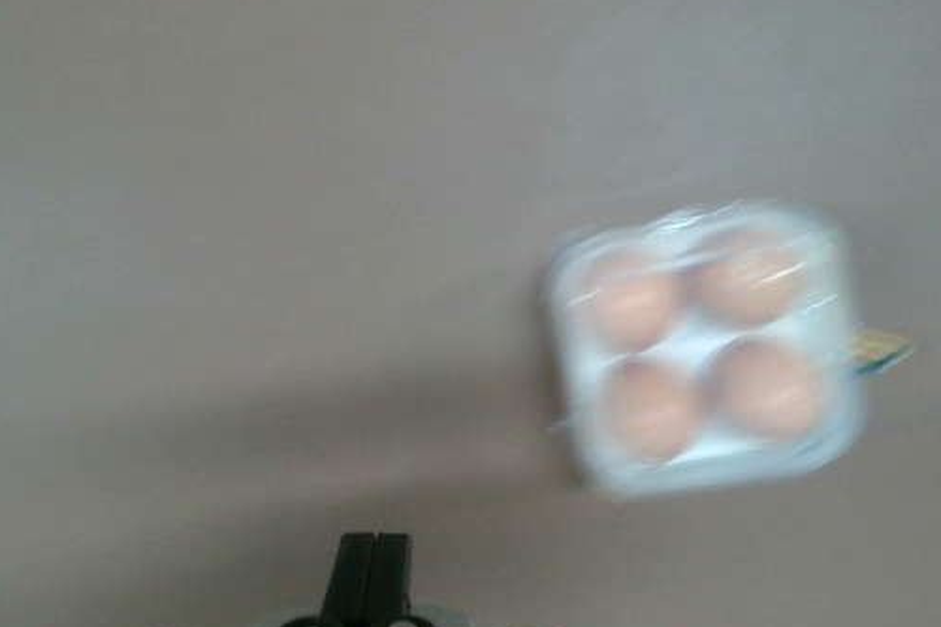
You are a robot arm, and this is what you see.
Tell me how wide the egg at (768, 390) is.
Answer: 4.1 centimeters
